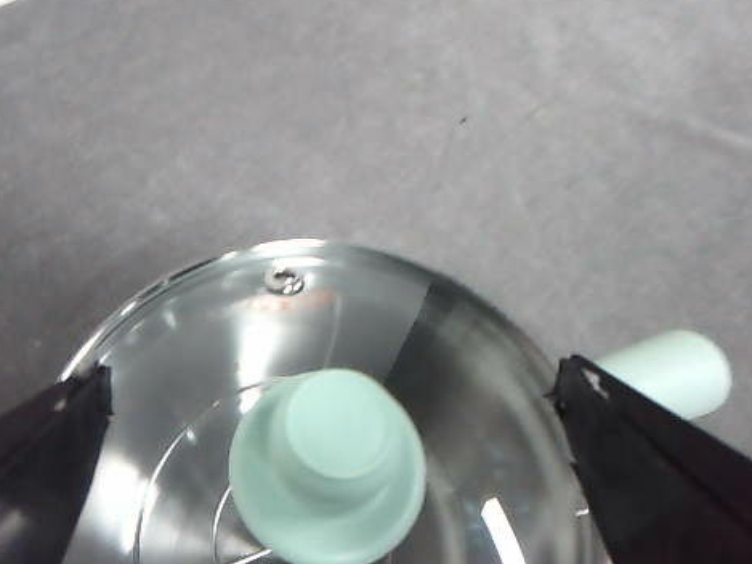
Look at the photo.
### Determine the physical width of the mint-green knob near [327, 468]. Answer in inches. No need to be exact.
I'd put it at 2 in.

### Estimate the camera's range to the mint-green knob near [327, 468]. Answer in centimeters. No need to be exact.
About 16 cm from the camera.

